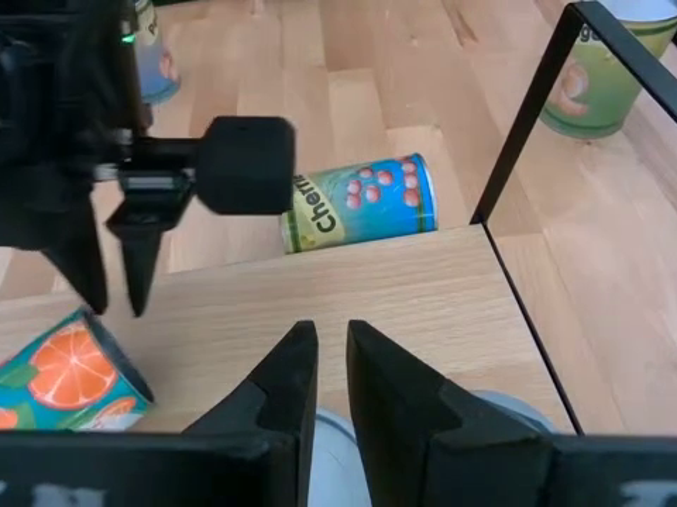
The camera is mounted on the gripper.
Prompt: If you measured the blue-and-yellow can seen at 360,204 with a tape, what would you get along its longest side?
Response: 3.7 inches

Prompt: How long would a straight line from the grey-topped can seen at 521,404 to the shelf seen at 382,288 be?
Response: 3.9 inches

Prompt: Between the grey-topped can seen at 521,404 and the blue-and-yellow can seen at 360,204, which is further from where the shot was taken?
Response: the blue-and-yellow can

